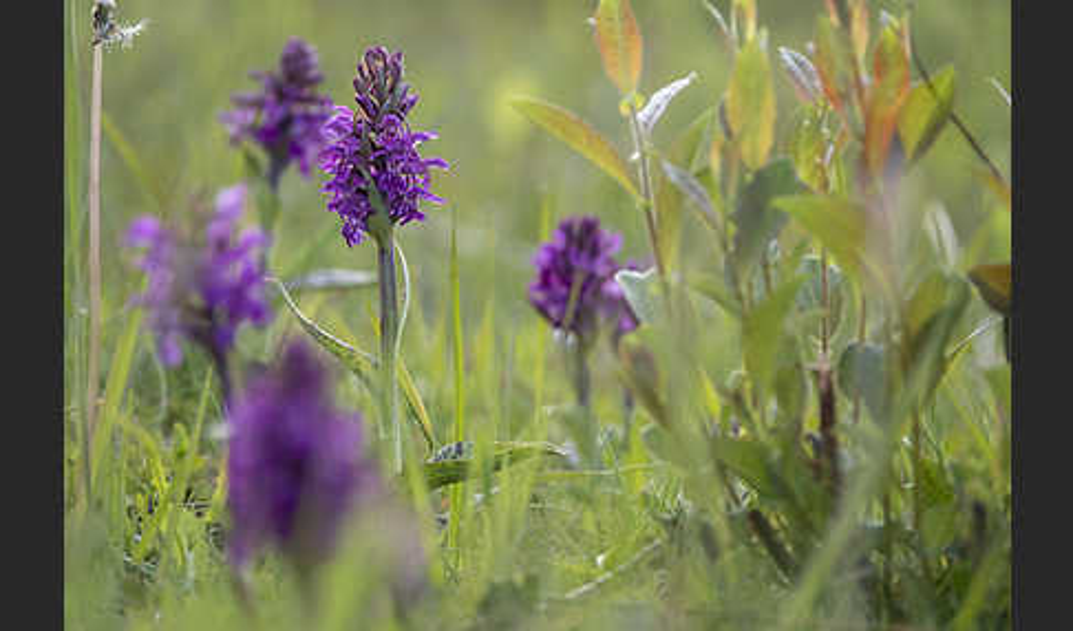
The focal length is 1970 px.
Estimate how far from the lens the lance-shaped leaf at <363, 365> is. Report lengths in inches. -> 29.7
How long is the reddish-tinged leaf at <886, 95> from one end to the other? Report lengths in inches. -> 1.9
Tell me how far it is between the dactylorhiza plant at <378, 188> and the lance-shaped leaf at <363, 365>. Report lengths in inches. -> 2.7
